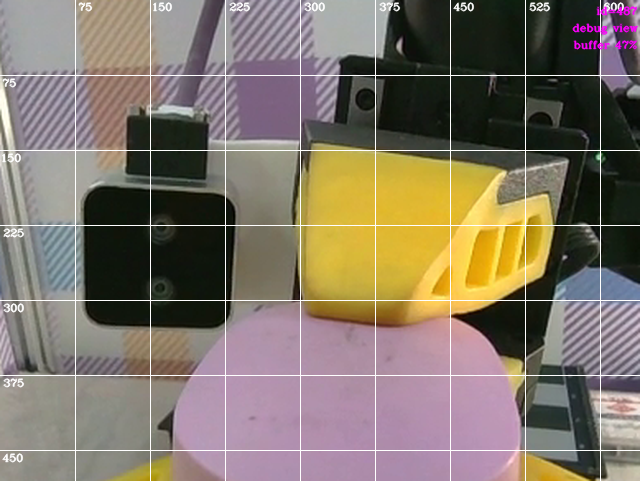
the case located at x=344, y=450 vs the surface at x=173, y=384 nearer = the case located at x=344, y=450
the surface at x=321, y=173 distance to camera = 105 mm
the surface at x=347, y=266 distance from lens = 93 mm
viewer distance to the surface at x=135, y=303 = 178 mm
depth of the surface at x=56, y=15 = 720 mm
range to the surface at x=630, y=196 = 223 mm
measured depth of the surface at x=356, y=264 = 93 mm
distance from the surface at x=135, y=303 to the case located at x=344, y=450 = 128 mm
